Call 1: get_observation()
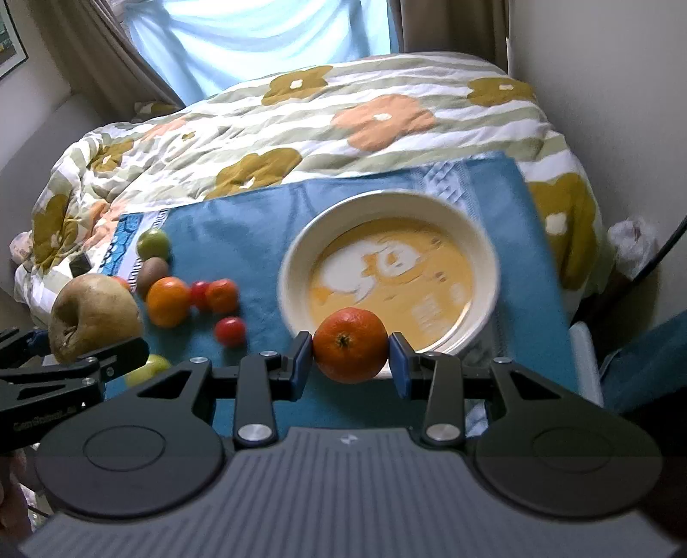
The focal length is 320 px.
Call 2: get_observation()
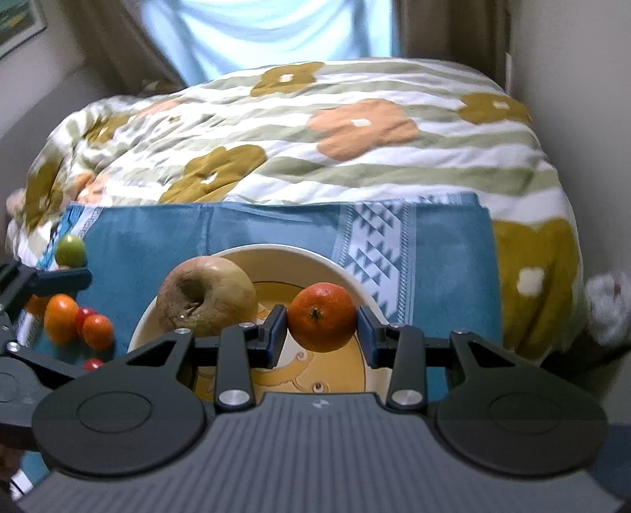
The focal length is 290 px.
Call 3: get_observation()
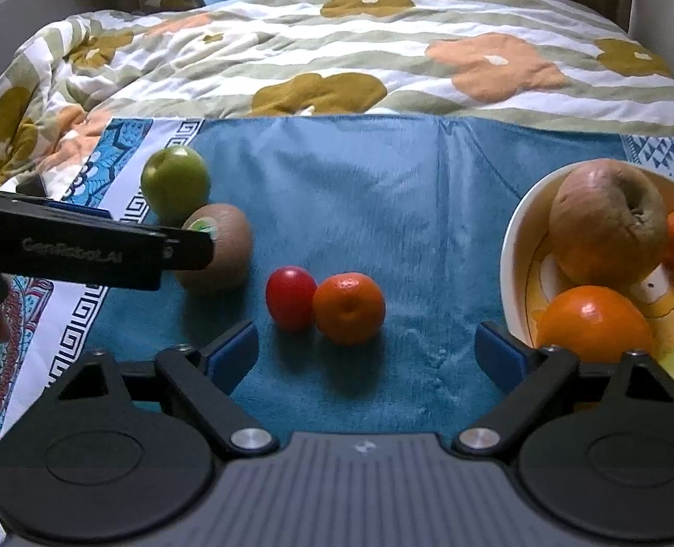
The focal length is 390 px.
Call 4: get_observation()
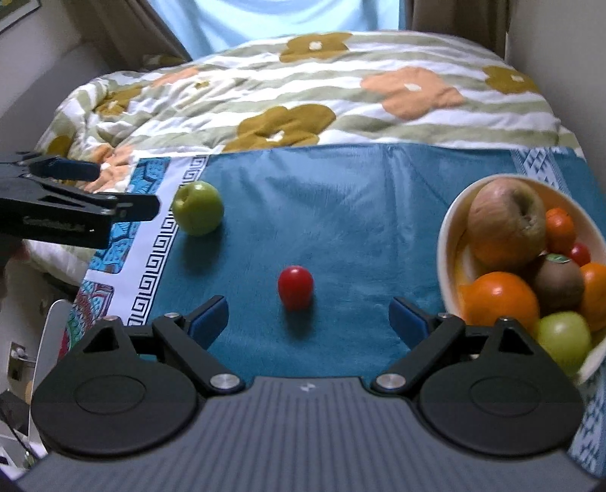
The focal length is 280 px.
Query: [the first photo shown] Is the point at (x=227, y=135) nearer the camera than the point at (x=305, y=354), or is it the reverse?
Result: point at (x=305, y=354)
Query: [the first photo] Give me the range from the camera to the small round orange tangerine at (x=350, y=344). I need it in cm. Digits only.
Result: 12.8
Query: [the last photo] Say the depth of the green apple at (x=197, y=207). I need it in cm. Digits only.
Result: 25.2
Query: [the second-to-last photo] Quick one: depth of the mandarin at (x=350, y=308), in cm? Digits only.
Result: 18.9
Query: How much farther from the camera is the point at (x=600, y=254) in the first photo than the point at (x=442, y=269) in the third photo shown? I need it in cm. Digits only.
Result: 31.5
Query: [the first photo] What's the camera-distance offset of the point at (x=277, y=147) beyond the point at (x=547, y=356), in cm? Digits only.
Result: 61.4
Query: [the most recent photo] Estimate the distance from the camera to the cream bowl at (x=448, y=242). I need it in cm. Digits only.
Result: 20.0
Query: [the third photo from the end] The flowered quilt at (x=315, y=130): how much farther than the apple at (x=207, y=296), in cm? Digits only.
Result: 54.8
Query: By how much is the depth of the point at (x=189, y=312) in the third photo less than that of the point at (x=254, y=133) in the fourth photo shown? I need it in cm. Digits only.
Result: 45.9
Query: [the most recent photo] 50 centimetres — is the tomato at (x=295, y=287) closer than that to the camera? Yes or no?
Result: Yes.
